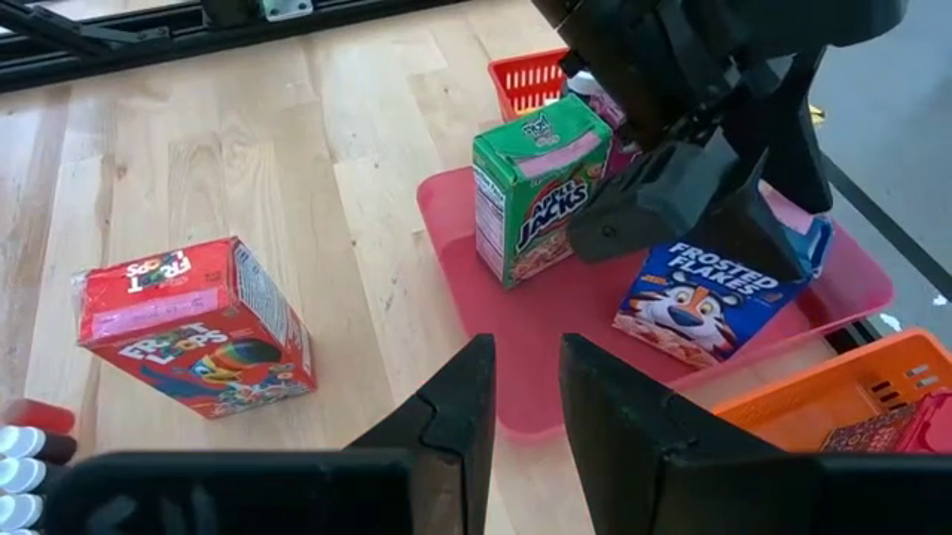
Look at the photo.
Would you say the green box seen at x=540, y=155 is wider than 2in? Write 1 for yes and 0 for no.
1
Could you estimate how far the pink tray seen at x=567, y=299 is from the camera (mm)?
355
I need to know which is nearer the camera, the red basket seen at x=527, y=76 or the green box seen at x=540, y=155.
green box
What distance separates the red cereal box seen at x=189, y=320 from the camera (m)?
0.218
